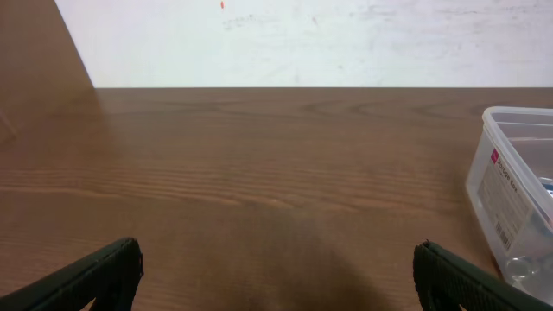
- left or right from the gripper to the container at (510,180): Right.
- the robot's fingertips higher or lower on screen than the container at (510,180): Lower.
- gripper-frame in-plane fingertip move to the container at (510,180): Right 190 mm; down 46 mm.
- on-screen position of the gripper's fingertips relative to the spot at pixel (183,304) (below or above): Above.
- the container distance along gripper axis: 125 mm.
